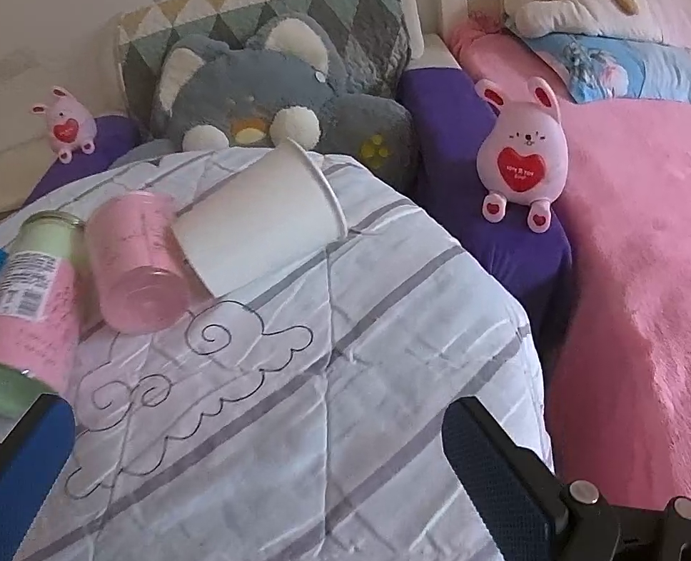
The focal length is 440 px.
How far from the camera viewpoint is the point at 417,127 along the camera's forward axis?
714 millimetres

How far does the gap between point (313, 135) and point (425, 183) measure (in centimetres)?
23.8

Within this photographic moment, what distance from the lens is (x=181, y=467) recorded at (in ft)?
0.630

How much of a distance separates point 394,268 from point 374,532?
0.506ft

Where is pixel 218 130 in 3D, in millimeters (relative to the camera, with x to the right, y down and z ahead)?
(-240, -292, 796)

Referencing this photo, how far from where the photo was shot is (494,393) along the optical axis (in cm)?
20.6

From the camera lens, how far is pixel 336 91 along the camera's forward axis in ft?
2.692

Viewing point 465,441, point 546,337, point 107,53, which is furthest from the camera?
point 107,53

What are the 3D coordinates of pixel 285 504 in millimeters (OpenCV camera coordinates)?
(-23, 99, 177)

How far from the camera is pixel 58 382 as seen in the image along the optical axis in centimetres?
20.0

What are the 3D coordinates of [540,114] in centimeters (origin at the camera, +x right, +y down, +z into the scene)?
(22.8, -18.1, 43.9)

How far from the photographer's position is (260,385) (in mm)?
224

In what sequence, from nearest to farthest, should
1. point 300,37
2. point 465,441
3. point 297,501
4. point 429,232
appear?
1. point 465,441
2. point 297,501
3. point 429,232
4. point 300,37

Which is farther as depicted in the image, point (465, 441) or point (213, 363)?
point (213, 363)

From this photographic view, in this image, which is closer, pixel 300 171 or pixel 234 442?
pixel 234 442

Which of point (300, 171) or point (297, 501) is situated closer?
point (297, 501)

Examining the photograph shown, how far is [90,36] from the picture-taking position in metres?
0.961

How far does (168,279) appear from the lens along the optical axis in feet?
0.754

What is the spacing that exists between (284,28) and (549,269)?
667mm

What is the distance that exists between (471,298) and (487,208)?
285mm

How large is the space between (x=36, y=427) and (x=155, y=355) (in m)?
0.172

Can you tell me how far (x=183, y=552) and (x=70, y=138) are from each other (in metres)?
0.891

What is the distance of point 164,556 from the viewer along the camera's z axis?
0.523 feet
